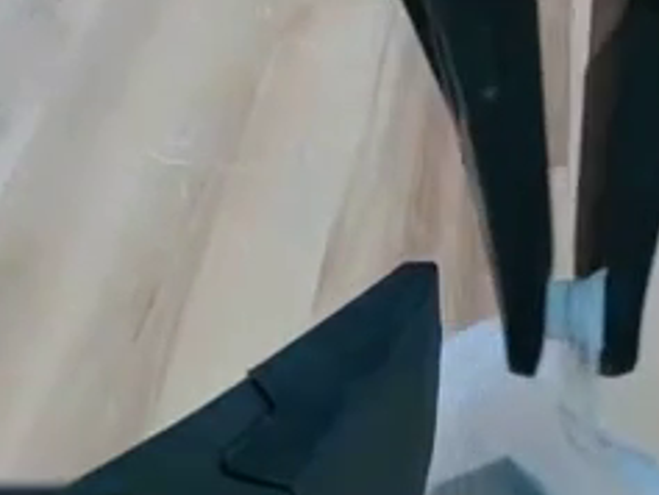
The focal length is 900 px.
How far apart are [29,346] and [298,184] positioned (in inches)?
4.23

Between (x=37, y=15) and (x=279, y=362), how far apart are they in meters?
0.405

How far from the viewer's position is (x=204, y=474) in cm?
6.4

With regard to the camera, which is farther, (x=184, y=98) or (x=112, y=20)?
(x=112, y=20)

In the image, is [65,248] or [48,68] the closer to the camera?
[65,248]

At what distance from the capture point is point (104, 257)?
0.356m

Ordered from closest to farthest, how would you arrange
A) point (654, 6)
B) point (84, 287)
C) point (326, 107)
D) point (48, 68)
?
point (654, 6), point (84, 287), point (326, 107), point (48, 68)

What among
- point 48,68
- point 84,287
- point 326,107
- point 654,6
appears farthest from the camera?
point 48,68

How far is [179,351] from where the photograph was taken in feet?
1.073

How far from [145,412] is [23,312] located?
65 millimetres

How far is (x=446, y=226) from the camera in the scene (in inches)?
13.25

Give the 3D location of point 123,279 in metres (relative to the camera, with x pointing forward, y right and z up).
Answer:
(0.350, -0.071, -0.010)

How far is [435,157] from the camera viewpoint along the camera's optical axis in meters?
0.357

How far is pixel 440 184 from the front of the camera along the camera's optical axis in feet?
1.143

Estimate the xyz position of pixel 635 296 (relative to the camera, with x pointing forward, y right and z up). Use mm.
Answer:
(122, 43, -7)

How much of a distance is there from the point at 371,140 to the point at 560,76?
8.5 cm

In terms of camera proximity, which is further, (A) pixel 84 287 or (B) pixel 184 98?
(B) pixel 184 98

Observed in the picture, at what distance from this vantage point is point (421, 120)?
14.56 inches

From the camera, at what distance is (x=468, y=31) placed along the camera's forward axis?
0.120 meters

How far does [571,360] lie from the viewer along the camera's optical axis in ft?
0.422

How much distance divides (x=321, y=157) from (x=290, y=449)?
1.001ft

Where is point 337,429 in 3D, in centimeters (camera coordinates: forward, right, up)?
(6.9, 0.1, -1.3)

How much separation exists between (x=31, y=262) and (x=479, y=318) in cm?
16.6
